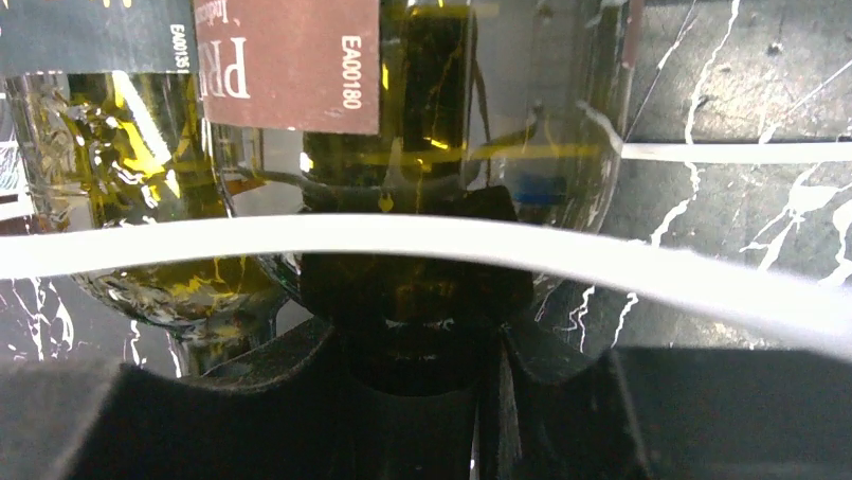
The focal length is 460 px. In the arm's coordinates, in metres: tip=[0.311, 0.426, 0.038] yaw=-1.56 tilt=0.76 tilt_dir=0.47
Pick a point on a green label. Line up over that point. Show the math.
Green label: pixel (85, 21)
Where the gripper would land: (444, 273)
Gap right in the picture ~ -0.053 m
Gap up in the picture ~ 0.073 m
Picture right, in the arm's axes = (cos(yaw), sin(yaw)) = (cos(-1.56), sin(-1.56)) = (0.011, -1.000)
Picture up, in the arm's axes = (-sin(yaw), cos(yaw)) = (1.000, 0.011)
Move = gap right * picture right + gap up * picture up = -0.053 * (0.011, -1.000) + 0.073 * (1.000, 0.011) = (0.072, 0.054) m
Target = tip + move = (0.311, 0.426) + (0.072, 0.054) = (0.383, 0.480) m
Length of the move = sqrt(0.072**2 + 0.054**2) = 0.090 m
Lined up already (within 0.02 m)? 0.090 >= 0.02, so no
